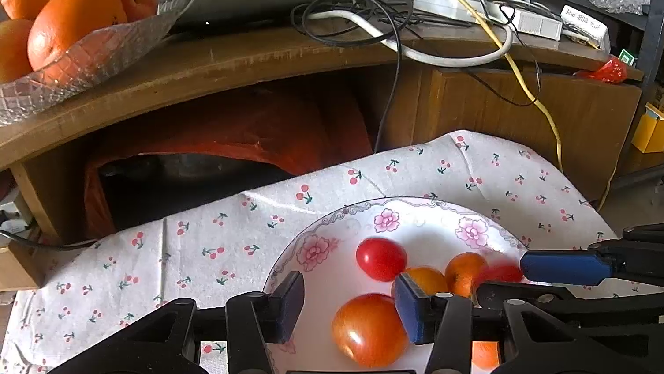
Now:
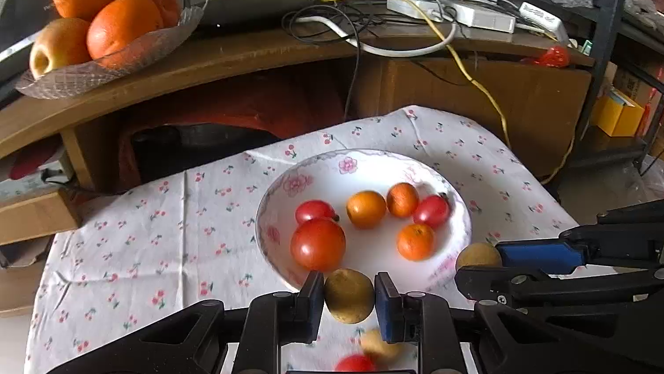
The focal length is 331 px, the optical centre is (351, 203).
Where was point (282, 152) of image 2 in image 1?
[292, 194]
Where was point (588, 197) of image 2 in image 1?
[622, 220]
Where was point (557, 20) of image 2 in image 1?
[604, 28]
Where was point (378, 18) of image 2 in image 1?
[414, 16]
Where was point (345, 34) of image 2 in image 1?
[378, 33]
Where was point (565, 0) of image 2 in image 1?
[610, 4]
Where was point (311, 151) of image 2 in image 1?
[333, 194]
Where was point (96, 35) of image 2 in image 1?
[35, 40]
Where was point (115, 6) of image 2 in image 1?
out of view
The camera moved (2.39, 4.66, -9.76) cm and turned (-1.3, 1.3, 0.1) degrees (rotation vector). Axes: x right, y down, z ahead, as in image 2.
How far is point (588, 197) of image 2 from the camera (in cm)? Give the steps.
Same point in image 1: (622, 220)
Lens distortion: too large to triangulate
Depth by eye ≈ 75.6 cm
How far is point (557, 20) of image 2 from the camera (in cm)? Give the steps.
Same point in image 1: (604, 28)
Lens distortion: too large to triangulate
Depth by eye ≈ 48.8 cm
